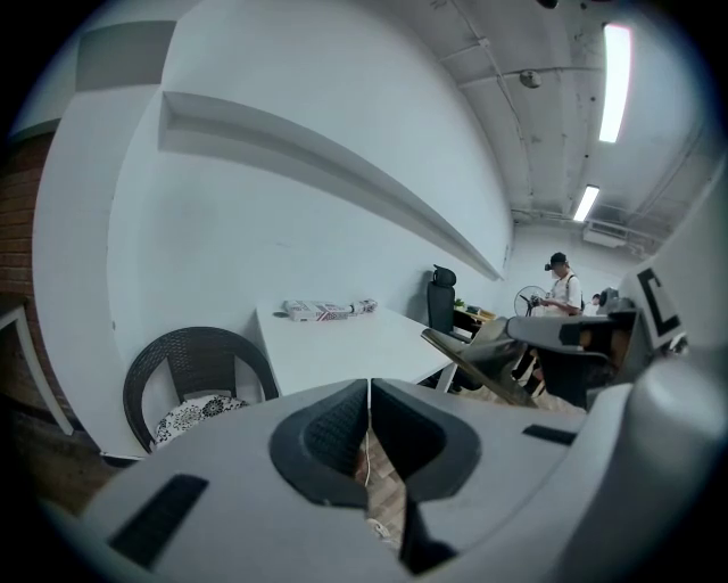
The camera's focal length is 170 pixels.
Of point <319, 177> and point <480, 310>, the one sitting further away is point <480, 310>.
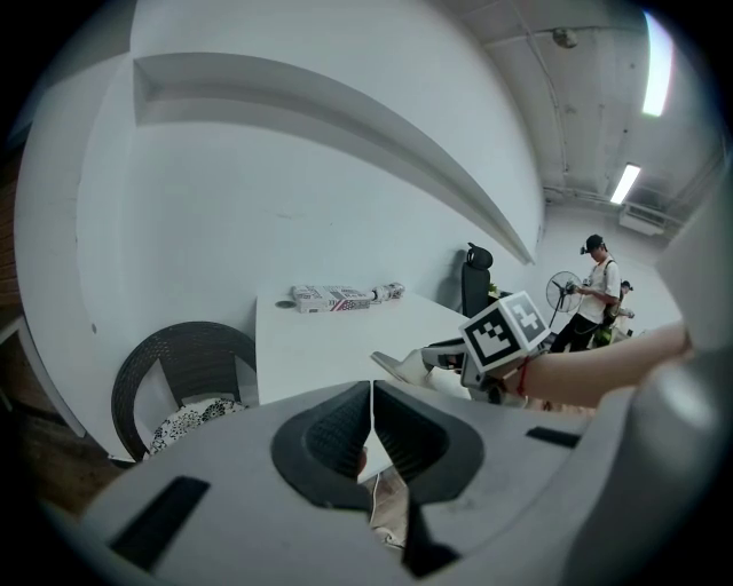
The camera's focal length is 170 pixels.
Of point <457, 327> and point <212, 243>, the one sitting further away is point <457, 327>.
